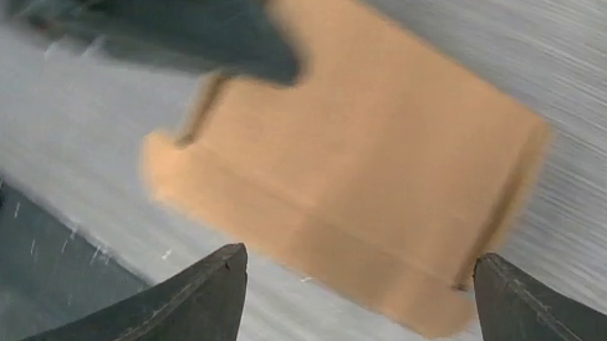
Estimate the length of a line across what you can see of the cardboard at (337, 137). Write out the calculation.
Physical size: about 13.4 cm
Opposite edges: (222, 77), (508, 227)
Size in pixels = sqrt((508 - 222)^2 + (227 - 77)^2) = 323 px
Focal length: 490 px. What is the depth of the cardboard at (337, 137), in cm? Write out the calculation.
Distance from the camera = focal length * physical size / size in pixels = 490 * 13.4 / 323 = 20.3 cm
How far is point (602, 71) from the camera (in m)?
0.23
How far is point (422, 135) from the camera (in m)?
0.20
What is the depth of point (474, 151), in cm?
20.7
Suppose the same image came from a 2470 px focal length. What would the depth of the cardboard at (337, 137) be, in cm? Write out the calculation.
Distance from the camera = focal length * physical size / size in pixels = 2470 * 13.4 / 323 = 102.5 cm
